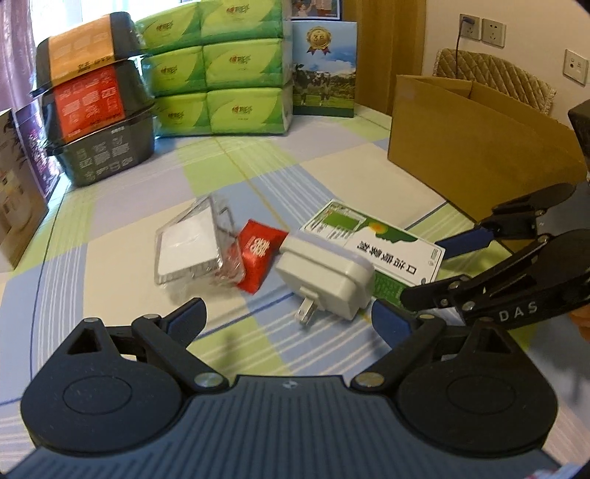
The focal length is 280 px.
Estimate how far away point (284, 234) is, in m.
0.236
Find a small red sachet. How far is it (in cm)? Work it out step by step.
Position in the image: (261, 241)
Opposite edges: (240, 248), (270, 264)
Span in the image = sqrt((270 - 240)^2 + (264 - 248)^2) = 34 px
Actual span ≈ 2.8 cm
Distance from the camera = focal length * actual span / span in the image = 280 * 2.8 / 34 = 23.1 cm
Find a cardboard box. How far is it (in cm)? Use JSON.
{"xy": [480, 147], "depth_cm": 22.8}
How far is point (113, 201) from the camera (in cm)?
31.6
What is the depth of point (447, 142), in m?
0.267
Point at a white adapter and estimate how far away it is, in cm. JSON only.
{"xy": [335, 280], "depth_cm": 15.9}
